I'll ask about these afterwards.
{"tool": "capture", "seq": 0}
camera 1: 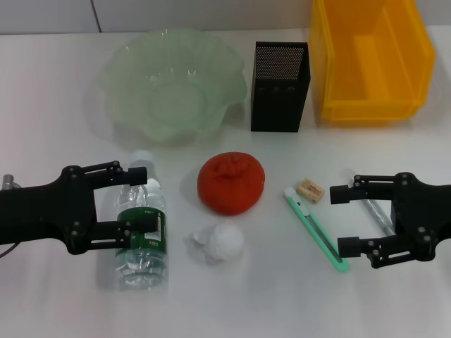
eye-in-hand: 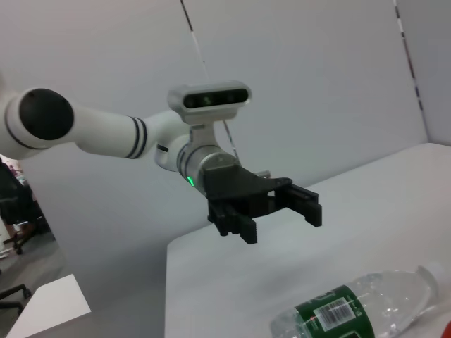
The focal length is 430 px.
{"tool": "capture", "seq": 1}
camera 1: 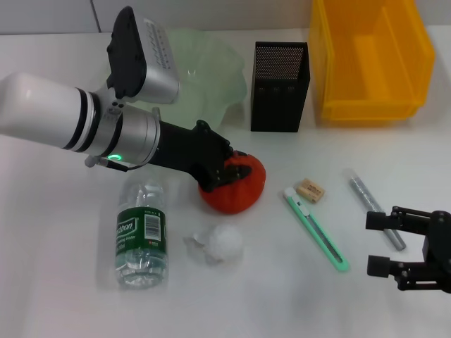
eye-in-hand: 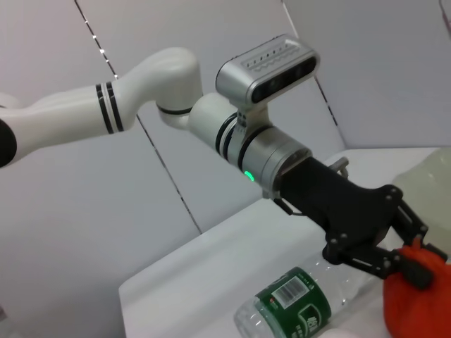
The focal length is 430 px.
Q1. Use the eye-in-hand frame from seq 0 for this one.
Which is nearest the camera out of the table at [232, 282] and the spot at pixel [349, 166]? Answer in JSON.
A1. {"estimate": "table at [232, 282]"}

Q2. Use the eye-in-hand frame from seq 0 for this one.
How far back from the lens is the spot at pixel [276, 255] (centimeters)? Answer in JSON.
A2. {"estimate_cm": 65.8}

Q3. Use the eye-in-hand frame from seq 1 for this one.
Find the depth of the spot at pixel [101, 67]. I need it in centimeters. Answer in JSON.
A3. {"estimate_cm": 87.1}

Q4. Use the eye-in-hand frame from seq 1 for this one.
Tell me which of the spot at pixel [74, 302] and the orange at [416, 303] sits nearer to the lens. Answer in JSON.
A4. {"estimate": "orange at [416, 303]"}

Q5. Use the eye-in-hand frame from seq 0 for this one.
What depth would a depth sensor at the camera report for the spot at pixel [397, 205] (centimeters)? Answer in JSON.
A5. {"estimate_cm": 68.3}

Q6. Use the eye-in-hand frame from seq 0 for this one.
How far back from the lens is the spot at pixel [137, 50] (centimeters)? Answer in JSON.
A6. {"estimate_cm": 83.1}

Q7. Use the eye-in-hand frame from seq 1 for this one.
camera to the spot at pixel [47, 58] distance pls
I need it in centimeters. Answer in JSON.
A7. {"estimate_cm": 83.8}

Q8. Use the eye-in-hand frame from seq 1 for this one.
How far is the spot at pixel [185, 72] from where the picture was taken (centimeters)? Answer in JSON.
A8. {"estimate_cm": 50.6}

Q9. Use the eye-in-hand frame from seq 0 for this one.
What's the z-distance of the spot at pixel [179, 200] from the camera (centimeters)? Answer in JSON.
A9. {"estimate_cm": 90.6}

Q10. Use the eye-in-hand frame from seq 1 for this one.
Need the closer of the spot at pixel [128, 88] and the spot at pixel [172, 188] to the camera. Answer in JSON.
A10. {"estimate": "spot at pixel [128, 88]"}

